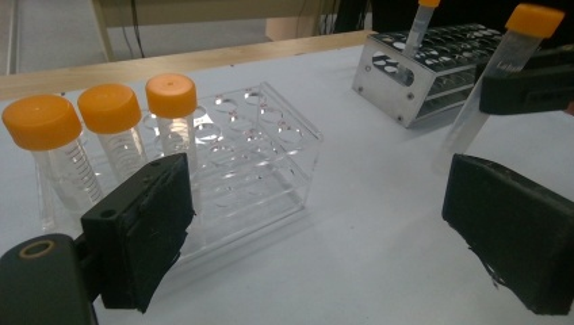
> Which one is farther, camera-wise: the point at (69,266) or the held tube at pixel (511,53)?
the held tube at pixel (511,53)
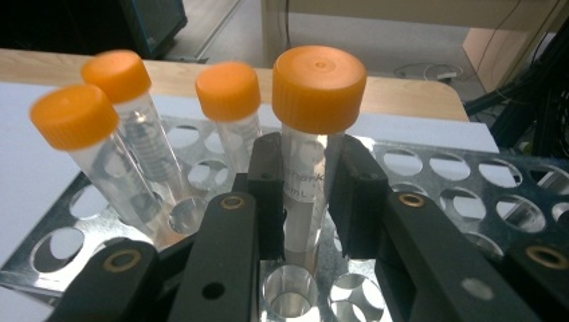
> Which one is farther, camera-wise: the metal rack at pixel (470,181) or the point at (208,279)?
the metal rack at pixel (470,181)
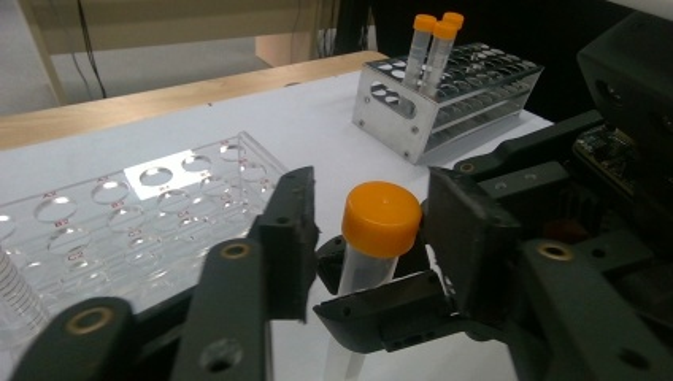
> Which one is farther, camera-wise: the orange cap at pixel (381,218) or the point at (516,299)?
the orange cap at pixel (381,218)
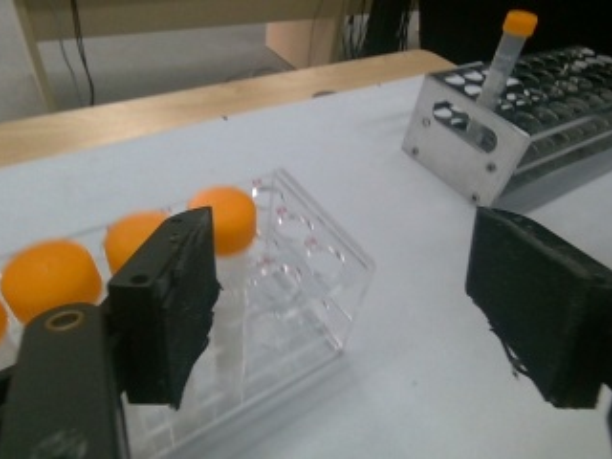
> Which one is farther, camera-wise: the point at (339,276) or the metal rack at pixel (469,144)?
the metal rack at pixel (469,144)
